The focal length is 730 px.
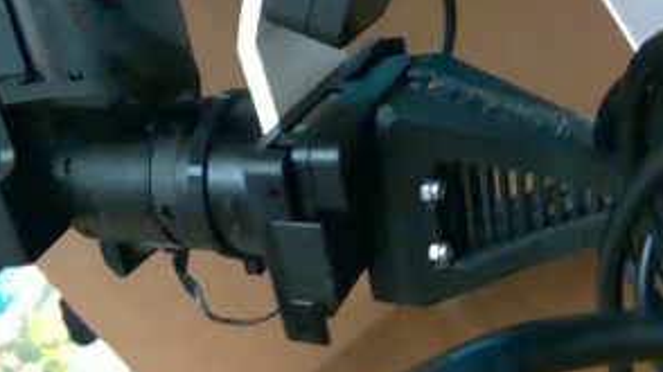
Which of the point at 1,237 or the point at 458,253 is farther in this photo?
the point at 1,237

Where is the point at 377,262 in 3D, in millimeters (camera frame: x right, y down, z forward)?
(14, 24, 227)

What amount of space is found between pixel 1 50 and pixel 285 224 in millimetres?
123

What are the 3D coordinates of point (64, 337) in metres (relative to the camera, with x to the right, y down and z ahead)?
(-1.023, 0.577, 2.710)

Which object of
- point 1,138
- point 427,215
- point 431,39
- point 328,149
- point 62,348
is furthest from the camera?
point 62,348

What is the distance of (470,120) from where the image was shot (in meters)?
0.207

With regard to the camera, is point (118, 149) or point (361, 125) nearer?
point (361, 125)

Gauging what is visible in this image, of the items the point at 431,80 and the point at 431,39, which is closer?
the point at 431,80

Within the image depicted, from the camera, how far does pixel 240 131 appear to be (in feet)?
0.769

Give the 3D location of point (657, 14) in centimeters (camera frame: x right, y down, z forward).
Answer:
(40.4, -21.3, 95.3)

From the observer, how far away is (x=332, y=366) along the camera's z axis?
1.015 meters

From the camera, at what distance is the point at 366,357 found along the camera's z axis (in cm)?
97.6

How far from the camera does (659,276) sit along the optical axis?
206 millimetres

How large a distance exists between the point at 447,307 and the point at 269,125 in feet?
2.548

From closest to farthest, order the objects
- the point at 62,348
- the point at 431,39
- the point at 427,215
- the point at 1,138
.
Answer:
1. the point at 427,215
2. the point at 1,138
3. the point at 431,39
4. the point at 62,348

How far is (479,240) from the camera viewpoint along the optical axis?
0.222 m

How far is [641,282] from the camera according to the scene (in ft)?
0.693

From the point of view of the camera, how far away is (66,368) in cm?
272.4

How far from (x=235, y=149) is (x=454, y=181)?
0.225 feet

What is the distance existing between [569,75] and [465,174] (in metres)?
0.882

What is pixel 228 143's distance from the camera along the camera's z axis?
0.770 feet

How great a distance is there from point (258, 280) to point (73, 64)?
30.80 inches

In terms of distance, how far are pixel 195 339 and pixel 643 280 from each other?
85.3 cm
